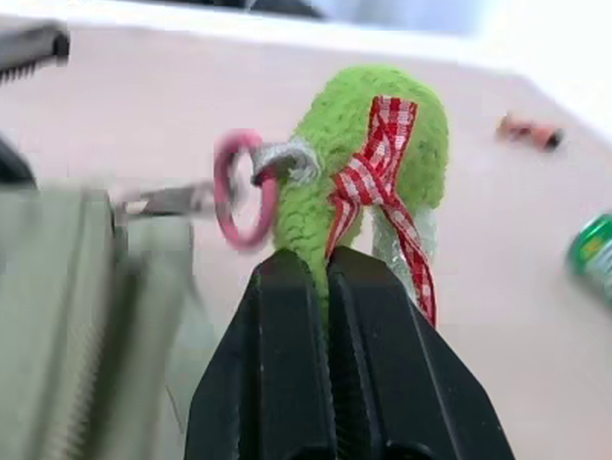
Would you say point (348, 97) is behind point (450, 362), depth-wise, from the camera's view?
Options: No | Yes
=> Yes
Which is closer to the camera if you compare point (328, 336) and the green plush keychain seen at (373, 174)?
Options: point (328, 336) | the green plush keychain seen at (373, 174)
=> point (328, 336)
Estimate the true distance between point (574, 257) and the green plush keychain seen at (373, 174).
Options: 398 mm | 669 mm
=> 398 mm
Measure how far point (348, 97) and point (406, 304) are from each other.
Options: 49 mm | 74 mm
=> 49 mm
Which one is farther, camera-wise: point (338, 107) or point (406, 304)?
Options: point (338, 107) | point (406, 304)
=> point (338, 107)
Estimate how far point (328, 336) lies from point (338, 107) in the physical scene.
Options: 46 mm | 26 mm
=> 46 mm
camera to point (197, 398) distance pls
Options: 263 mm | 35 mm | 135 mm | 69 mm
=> 69 mm
